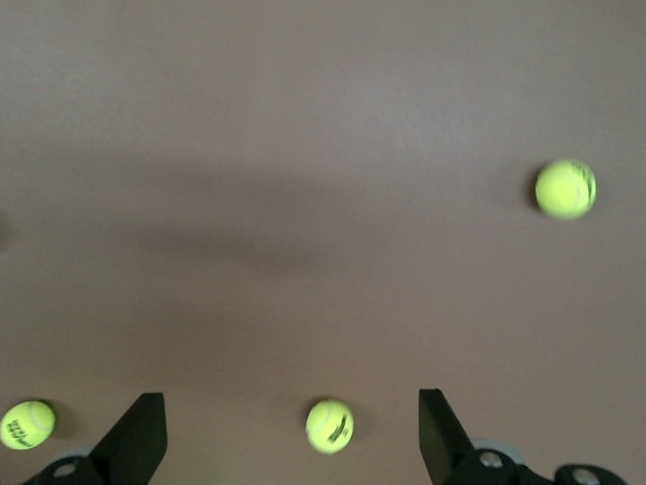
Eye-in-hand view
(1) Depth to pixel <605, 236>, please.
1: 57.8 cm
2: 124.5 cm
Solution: 1
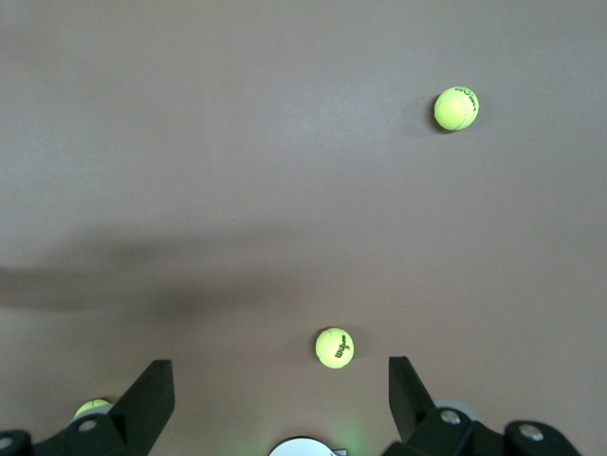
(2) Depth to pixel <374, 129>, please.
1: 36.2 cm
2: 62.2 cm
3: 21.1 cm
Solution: 2
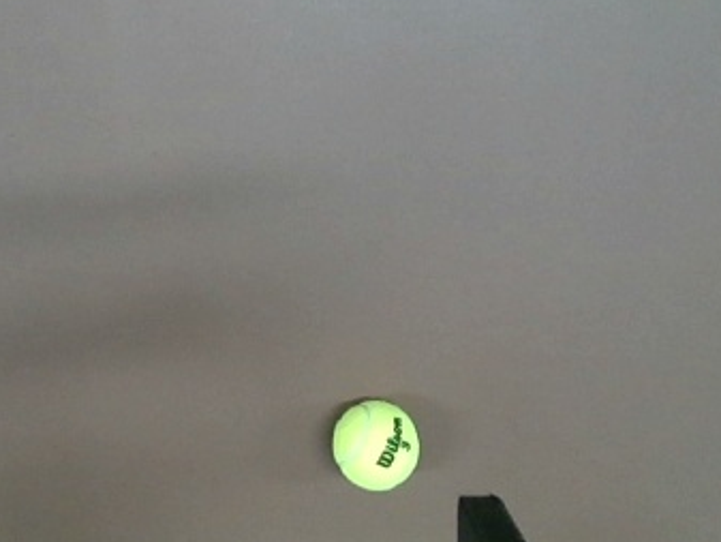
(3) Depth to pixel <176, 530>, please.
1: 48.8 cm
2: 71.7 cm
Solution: 2
